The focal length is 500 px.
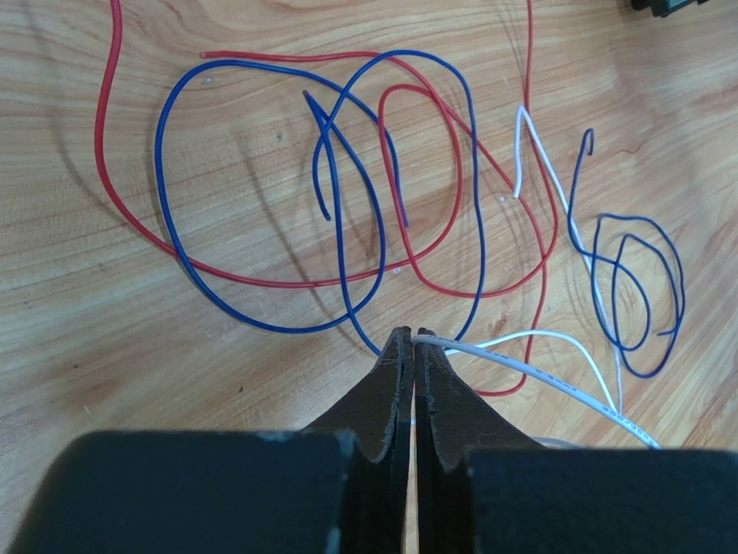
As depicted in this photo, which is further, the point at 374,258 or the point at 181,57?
the point at 374,258

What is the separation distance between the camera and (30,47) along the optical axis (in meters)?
0.14

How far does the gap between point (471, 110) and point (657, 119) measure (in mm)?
174

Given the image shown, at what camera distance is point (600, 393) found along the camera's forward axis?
0.26 m

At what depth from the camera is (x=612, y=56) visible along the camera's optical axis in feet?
0.94

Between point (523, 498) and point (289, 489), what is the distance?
14 millimetres

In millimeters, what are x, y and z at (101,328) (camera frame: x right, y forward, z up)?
(-74, 146, -14)

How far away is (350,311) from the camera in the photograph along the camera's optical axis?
175 mm

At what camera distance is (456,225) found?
0.701 ft

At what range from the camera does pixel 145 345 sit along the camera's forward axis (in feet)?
0.49

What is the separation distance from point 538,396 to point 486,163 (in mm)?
112

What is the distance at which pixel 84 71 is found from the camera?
0.15 metres

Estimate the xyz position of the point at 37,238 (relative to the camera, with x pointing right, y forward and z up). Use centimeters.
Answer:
(-8.8, 14.0, 1.0)

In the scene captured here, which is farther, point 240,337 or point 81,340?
point 240,337

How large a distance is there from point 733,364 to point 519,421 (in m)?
0.22

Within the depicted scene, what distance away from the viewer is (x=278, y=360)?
170 mm

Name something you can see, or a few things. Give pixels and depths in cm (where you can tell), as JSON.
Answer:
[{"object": "wooden table", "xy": [33, 322], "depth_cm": 13.8}, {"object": "white cable", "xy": [518, 366]}, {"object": "blue cable", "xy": [157, 162]}, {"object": "red cable", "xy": [104, 175]}]

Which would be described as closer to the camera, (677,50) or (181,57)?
(181,57)
